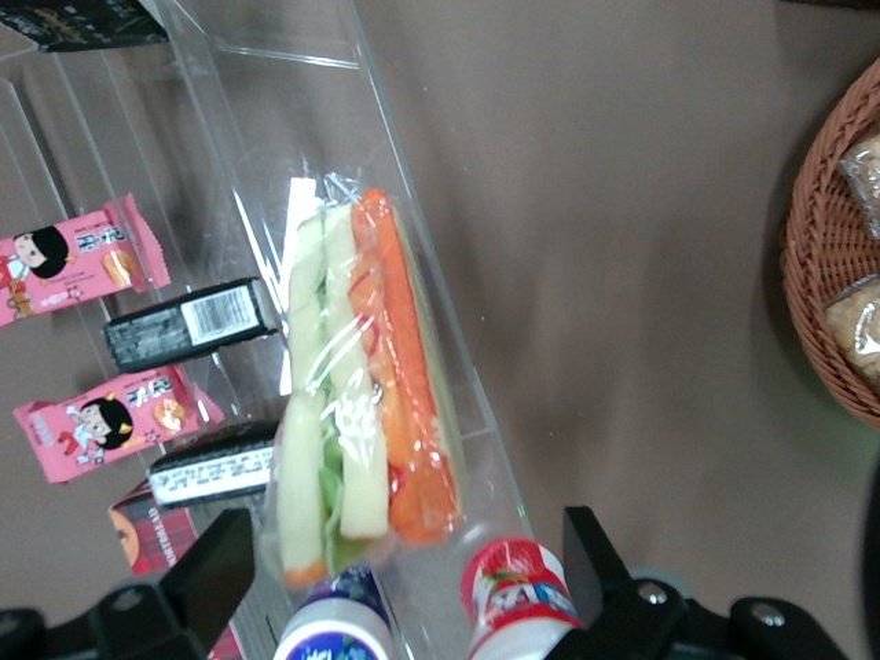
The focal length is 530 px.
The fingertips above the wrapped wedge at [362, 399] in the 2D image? no
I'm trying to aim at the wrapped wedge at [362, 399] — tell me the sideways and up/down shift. left by 1.7 centimeters, up by 3.0 centimeters
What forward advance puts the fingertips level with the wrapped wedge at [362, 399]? around 1.7 centimeters
